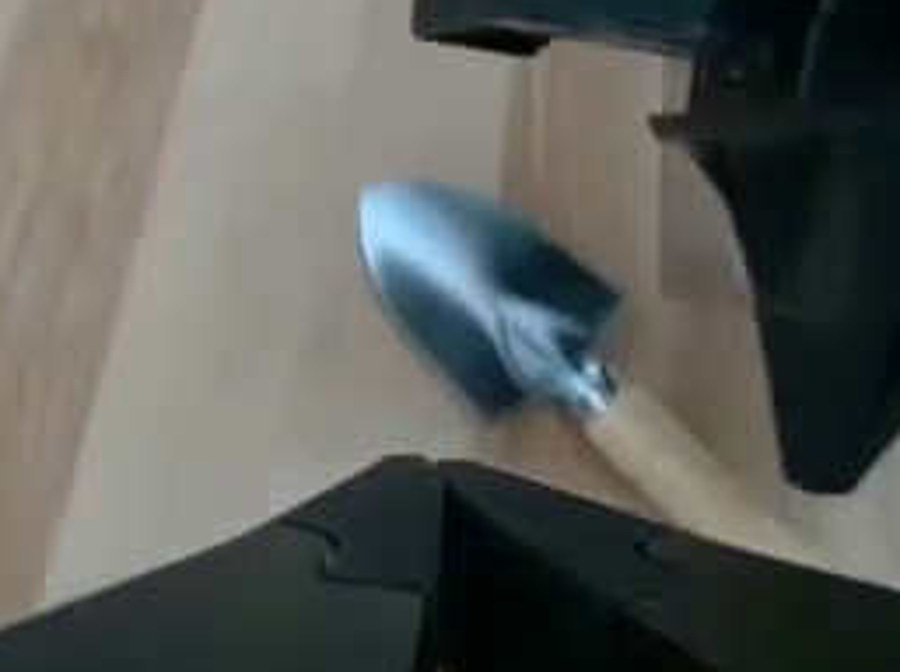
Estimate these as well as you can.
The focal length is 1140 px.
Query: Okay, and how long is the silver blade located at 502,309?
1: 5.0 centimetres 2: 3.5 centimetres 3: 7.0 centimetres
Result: 3
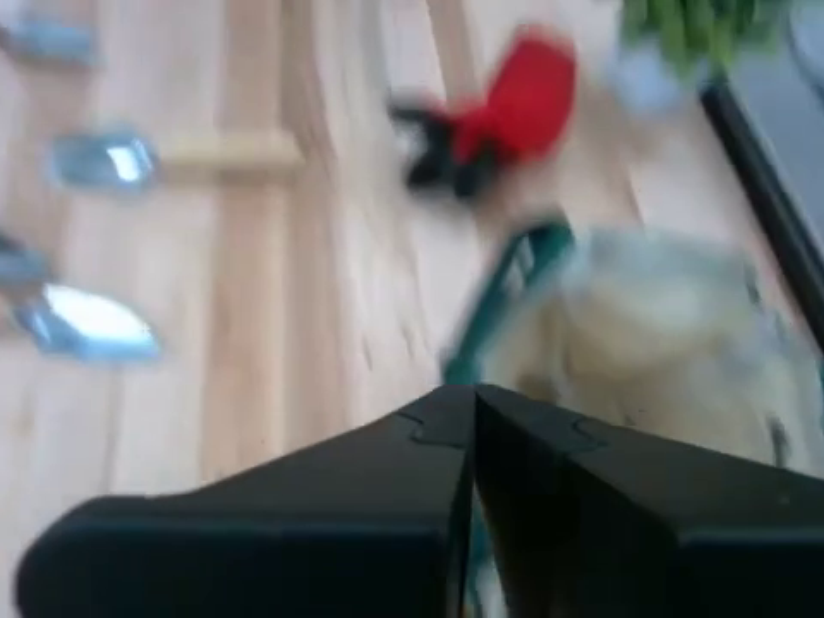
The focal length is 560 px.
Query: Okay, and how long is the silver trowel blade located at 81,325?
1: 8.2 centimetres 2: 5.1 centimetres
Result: 1
